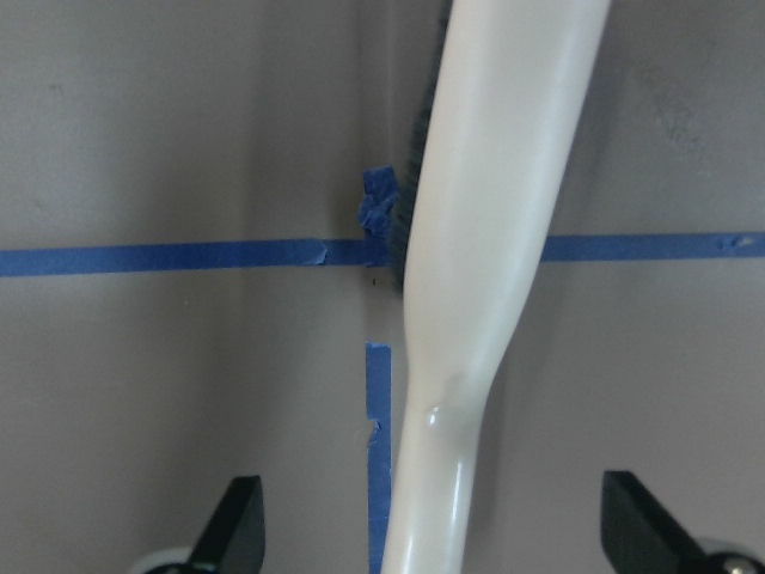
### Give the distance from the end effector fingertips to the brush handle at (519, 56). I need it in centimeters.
~12.0 centimeters.

